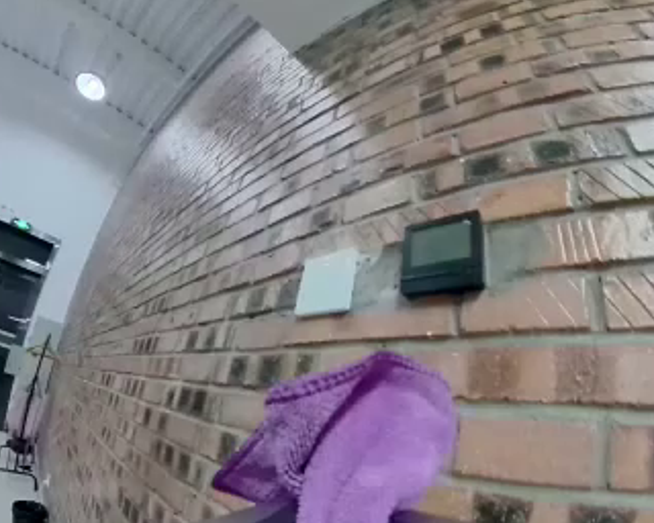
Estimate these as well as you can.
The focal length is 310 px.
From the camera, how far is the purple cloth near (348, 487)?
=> Approximately 3 in.
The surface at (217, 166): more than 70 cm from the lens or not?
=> Yes.
